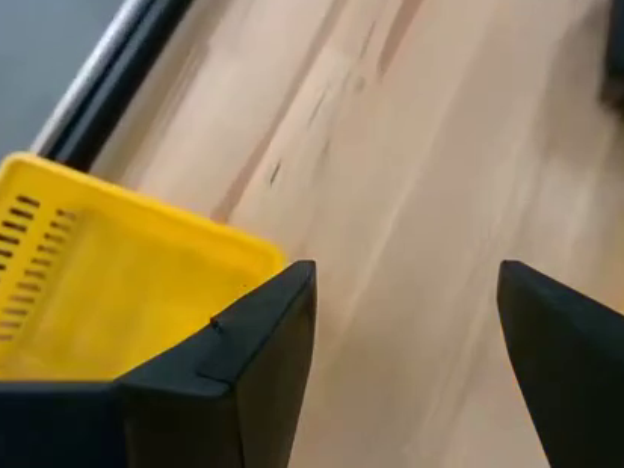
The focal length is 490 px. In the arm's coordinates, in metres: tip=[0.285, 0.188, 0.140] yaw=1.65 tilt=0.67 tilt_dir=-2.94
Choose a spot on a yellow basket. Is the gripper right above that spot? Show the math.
Yellow basket: pixel (89, 272)
Where the gripper would land: (421, 326)
Error right in the image ≈ -0.188 m
Error up in the image ≈ 0.031 m
Image right, in the arm's axes = (cos(yaw), sin(yaw)) = (cos(1.65), sin(1.65)) = (-0.079, 0.997)
Image up, in the arm's axes = (-sin(yaw), cos(yaw)) = (-0.997, -0.079)
Move = error right × image right + error up × image up = -0.188 × (-0.079, 0.997) + 0.031 × (-0.997, -0.079) = (-0.016, -0.190) m
Goal = tip + move = (0.285, 0.188) + (-0.016, -0.190) = (0.269, -0.002) m
Distance to move = √((-0.016)² + (-0.190)²) = 0.191 m
Lined up (within 0.02 m)? 0.191 ≥ 0.02, so no
